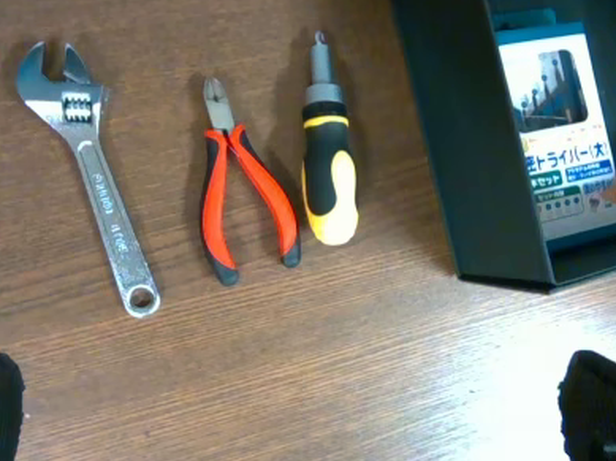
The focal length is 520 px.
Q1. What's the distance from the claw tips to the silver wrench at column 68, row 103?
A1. roughly 8.6 inches

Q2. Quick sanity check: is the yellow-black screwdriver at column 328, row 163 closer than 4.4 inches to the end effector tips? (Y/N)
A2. N.

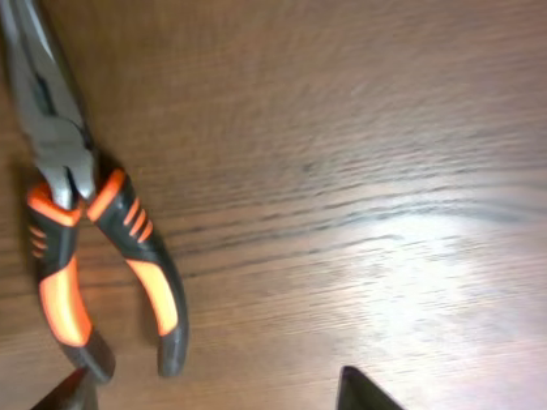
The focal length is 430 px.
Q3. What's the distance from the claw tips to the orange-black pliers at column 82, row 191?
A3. roughly 3.2 inches

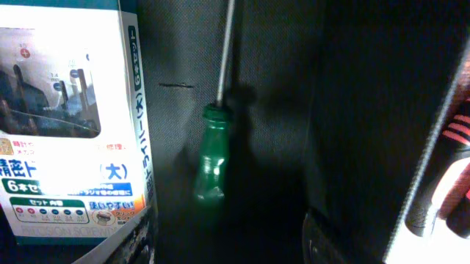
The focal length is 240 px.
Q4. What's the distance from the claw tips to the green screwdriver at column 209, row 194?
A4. roughly 1.7 inches

